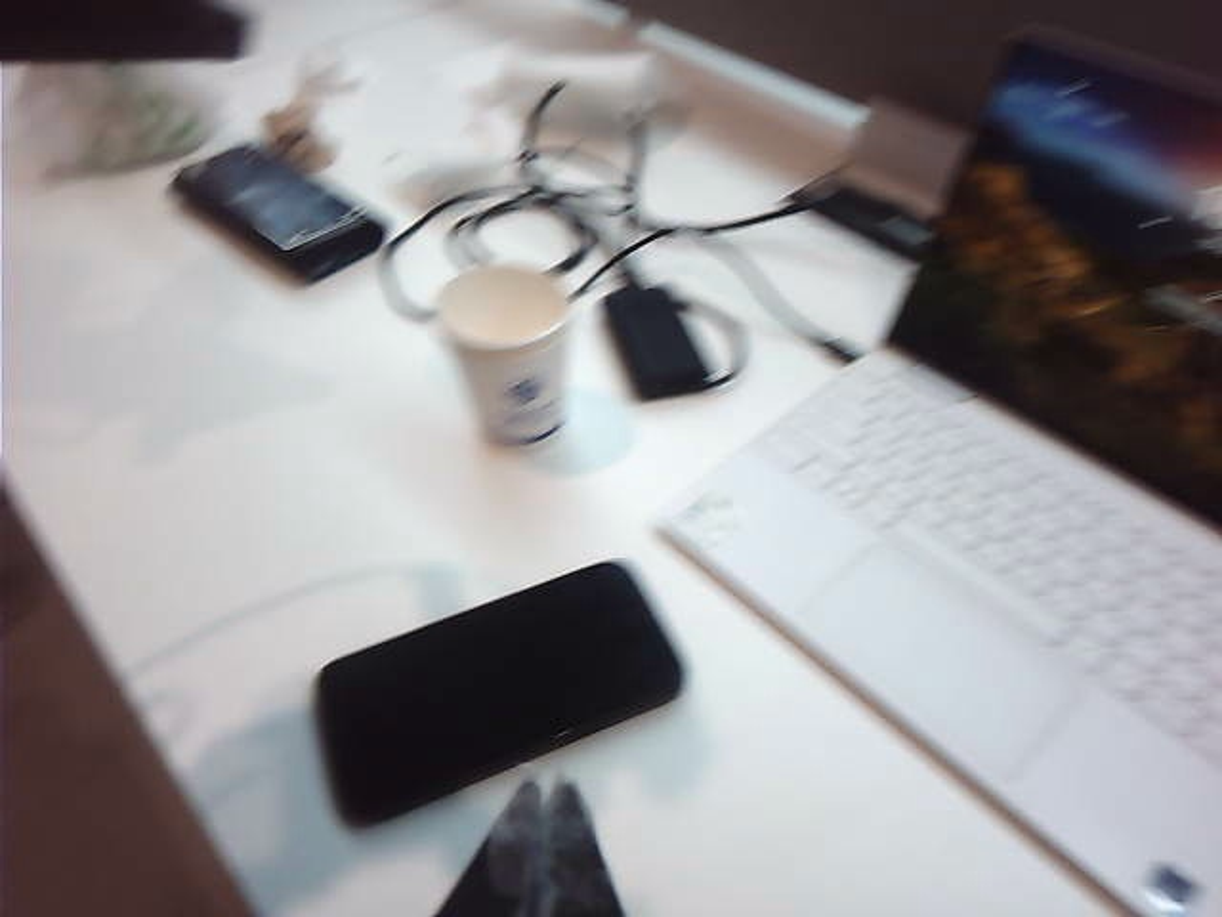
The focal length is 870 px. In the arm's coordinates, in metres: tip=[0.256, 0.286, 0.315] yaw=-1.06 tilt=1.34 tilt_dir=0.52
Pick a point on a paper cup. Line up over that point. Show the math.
Paper cup: at (506, 352)
Going straight down, the gripper lands: below the picture
Gap right in the picture ≈ -0.063 m
Gap up in the picture ≈ 0.305 m
Picture right, in the arm's axes = (cos(yaw), sin(yaw)) = (cos(-1.06), sin(-1.06)) = (0.489, -0.872)
Picture up, in the arm's axes = (-sin(yaw), cos(yaw)) = (0.872, 0.489)
Move = gap right × picture right + gap up × picture up = -0.063 × (0.489, -0.872) + 0.305 × (0.872, 0.489) = (0.235, 0.204) m
Target = tip + move = (0.256, 0.286) + (0.235, 0.204) = (0.491, 0.490) m
Length of the move = √(0.235² + 0.204²) = 0.311 m
Already lined up (within 0.02 m)? 0.311 ≥ 0.02, so no
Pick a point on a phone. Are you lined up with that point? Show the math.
Phone: at (499, 686)
Going straight down, the gripper lands: below the picture
Gap right in the picture ≈ -0.062 m
Gap up in the picture ≈ 0.164 m
Picture right, in the arm's axes = (cos(yaw), sin(yaw)) = (cos(-1.06), sin(-1.06)) = (0.489, -0.872)
Picture up, in the arm's axes = (-sin(yaw), cos(yaw)) = (0.872, 0.489)
Move = gap right × picture right + gap up × picture up = -0.062 × (0.489, -0.872) + 0.164 × (0.872, 0.489) = (0.113, 0.134) m
Target = tip + move = (0.256, 0.286) + (0.113, 0.134) = (0.369, 0.420) m
Length of the move = √(0.113² + 0.134²) = 0.175 m
Lined up (within 0.02 m)? 0.175 ≥ 0.02, so no
